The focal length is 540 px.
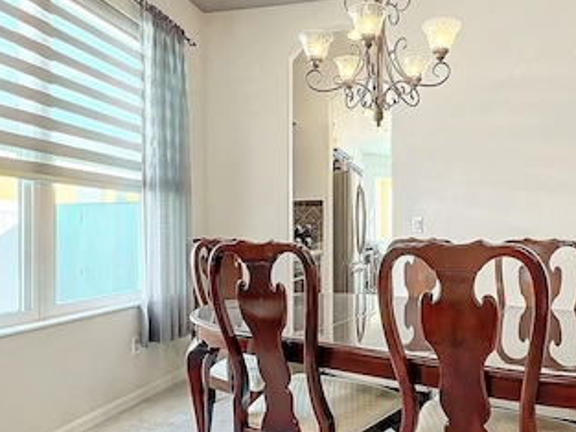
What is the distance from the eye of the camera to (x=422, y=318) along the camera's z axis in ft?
4.51

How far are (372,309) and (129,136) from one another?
2025 millimetres

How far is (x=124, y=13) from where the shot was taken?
357cm

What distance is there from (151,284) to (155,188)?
615 mm

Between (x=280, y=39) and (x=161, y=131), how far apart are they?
1.35m

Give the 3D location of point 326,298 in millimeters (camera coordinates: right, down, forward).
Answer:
(212, 432, 2789)

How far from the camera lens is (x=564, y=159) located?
3.60 meters

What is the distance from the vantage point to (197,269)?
2.20 m

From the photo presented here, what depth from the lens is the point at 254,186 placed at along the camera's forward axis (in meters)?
4.44

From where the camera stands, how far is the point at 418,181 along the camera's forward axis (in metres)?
3.98

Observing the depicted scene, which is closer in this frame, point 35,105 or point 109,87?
point 35,105

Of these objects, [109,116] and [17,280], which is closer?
[17,280]

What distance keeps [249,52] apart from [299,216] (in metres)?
1.87

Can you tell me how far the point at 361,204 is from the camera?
7.51m

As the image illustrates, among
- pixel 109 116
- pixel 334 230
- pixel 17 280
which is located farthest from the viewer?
pixel 334 230

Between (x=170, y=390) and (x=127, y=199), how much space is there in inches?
52.6

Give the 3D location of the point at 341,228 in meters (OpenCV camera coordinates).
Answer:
(0.69, 0.17, 6.64)

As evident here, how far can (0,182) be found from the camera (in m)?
2.73

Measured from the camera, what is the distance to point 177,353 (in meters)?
4.04

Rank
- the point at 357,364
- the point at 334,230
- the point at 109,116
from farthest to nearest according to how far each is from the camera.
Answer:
the point at 334,230, the point at 109,116, the point at 357,364

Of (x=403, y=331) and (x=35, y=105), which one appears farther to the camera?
(x=35, y=105)

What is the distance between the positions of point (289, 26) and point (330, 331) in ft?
10.1

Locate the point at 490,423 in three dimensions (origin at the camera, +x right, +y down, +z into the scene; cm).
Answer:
(67, 69, 170)
